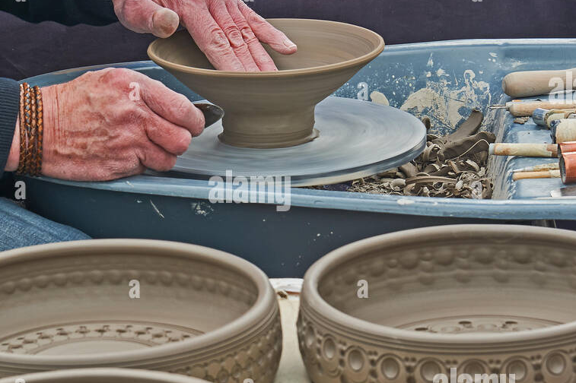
Q: What is the distance between the camera and the pottery wheel? Use feet.
A: roughly 6.1 ft
